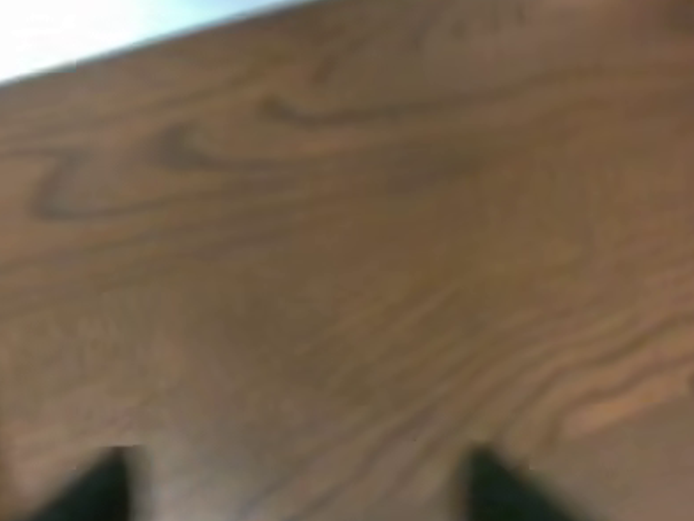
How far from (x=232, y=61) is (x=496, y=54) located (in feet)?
0.63

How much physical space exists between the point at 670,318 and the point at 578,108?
0.16m

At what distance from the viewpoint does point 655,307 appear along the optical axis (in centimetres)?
41.5

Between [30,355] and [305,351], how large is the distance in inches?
6.92

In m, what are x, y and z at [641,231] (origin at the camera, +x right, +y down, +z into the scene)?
(0.207, -0.020, 0.424)

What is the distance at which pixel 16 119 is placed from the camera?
37.4cm

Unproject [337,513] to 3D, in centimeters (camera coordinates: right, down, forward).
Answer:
(-0.7, 15.9, 35.9)

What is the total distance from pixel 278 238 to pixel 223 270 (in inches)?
1.67

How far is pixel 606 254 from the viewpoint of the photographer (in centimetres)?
41.7

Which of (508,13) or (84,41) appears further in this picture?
(508,13)

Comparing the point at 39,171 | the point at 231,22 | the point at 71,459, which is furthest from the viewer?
the point at 231,22

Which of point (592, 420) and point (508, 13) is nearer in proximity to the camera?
point (592, 420)

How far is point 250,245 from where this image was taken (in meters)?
0.38

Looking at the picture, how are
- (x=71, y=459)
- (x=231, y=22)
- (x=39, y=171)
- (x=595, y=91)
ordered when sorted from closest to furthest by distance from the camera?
(x=71, y=459) → (x=39, y=171) → (x=231, y=22) → (x=595, y=91)

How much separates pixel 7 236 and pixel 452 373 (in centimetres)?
30.7

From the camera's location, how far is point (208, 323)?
0.37 metres

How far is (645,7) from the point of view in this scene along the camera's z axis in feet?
1.51

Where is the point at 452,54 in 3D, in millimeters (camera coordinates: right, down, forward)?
(75, -150, 429)

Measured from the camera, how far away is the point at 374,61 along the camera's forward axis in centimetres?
41.9

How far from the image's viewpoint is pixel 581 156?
428mm

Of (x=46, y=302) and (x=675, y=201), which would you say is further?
(x=675, y=201)

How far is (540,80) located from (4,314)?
1.332ft

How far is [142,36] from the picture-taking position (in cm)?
39.4
